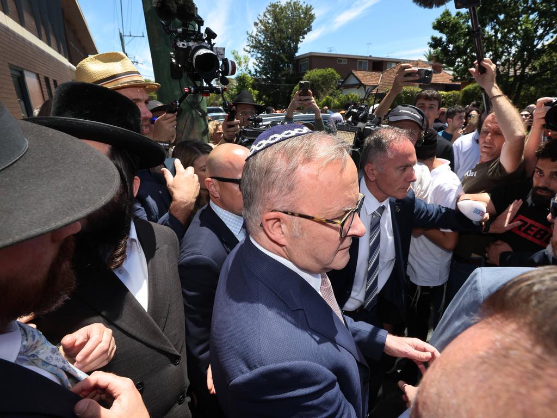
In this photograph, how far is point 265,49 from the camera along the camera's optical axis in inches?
1585

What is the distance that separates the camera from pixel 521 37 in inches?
738

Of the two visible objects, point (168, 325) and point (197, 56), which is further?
point (197, 56)

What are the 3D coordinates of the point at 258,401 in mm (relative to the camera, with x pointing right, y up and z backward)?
(-68, -654, -1004)

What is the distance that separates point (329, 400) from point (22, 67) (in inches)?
494

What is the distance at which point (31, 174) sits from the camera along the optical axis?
60 cm

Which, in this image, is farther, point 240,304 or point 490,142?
point 490,142

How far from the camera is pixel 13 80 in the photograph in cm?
869

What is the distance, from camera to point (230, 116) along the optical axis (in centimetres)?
392

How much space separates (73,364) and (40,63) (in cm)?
1475

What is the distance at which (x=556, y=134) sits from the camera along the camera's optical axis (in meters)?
2.36

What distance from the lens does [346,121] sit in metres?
3.29

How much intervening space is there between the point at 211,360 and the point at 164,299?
44cm

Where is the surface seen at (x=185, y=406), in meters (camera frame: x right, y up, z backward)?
(-0.50, -1.06, -1.58)

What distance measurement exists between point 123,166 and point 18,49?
1116cm

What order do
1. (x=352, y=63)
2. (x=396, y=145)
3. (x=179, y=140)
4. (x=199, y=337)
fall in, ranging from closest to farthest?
(x=199, y=337) → (x=396, y=145) → (x=179, y=140) → (x=352, y=63)

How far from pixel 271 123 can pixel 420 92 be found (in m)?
3.35

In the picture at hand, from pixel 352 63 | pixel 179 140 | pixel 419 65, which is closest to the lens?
pixel 179 140

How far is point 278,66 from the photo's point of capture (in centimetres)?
4003

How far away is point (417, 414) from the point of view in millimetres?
563

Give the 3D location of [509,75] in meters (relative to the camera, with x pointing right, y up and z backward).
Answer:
(15.85, 9.17, -20.27)

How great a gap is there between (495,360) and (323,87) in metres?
34.1

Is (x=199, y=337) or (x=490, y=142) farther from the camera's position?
(x=490, y=142)
